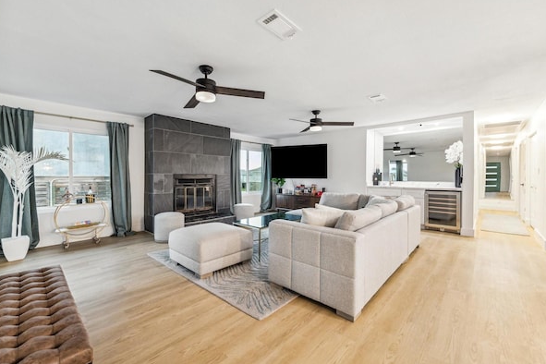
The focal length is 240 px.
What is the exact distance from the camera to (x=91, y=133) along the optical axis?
447 cm

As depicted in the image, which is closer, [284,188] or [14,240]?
[14,240]

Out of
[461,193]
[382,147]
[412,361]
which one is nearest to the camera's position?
[412,361]

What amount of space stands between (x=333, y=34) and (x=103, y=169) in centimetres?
474

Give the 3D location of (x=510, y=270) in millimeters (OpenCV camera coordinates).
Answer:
(3002, 1115, 3155)

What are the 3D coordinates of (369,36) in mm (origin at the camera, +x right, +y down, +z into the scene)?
(849, -1292, 2139)

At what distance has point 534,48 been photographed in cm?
237

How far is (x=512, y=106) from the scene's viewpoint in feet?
14.2

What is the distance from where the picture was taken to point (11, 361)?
43.1 inches

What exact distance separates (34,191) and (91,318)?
10.0 feet

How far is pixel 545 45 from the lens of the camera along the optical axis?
2315 millimetres

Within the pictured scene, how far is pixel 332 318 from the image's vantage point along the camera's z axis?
211 cm

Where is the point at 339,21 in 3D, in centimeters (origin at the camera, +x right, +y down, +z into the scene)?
(53, -129, 193)

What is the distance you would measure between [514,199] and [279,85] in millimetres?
9677

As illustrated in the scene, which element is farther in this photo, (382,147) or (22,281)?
(382,147)

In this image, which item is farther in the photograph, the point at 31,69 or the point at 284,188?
the point at 284,188

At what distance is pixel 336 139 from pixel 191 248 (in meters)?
5.23

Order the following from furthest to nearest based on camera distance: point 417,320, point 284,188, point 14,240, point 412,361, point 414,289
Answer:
point 284,188 → point 14,240 → point 414,289 → point 417,320 → point 412,361

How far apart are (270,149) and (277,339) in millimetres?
6534

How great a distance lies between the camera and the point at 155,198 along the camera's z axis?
483cm

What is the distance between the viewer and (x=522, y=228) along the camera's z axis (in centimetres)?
540

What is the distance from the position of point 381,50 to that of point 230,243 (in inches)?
106

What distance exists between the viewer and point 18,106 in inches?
144
